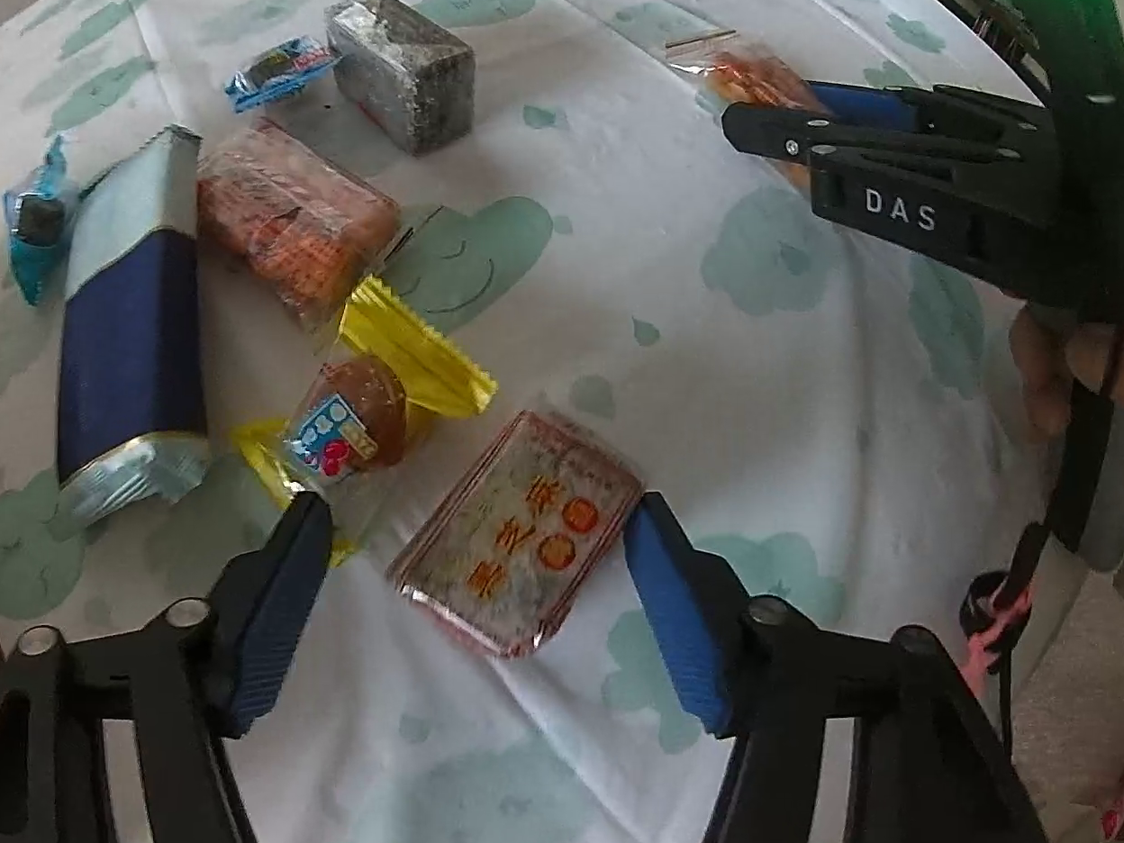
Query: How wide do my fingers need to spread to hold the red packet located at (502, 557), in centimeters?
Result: Around 3.2 cm, I'd say.
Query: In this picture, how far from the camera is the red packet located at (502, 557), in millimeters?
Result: I'd say 103 mm.
